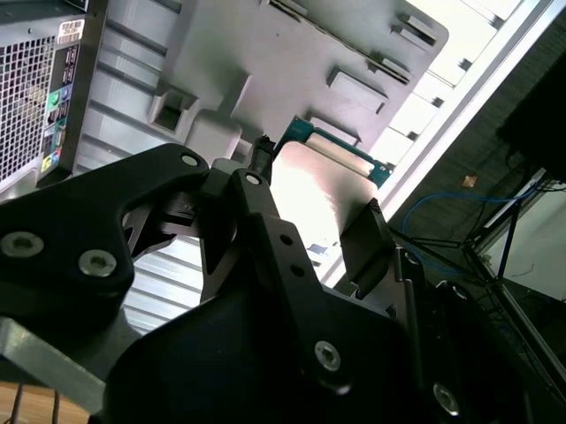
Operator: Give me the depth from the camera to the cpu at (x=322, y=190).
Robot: Around 0.157 m.
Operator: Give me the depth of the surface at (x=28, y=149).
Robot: Around 0.286 m.
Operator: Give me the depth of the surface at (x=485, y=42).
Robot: Around 0.311 m.
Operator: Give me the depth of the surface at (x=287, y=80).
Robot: Around 0.325 m.
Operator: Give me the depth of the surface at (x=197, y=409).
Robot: Around 0.056 m.
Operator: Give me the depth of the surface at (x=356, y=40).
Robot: Around 0.306 m.
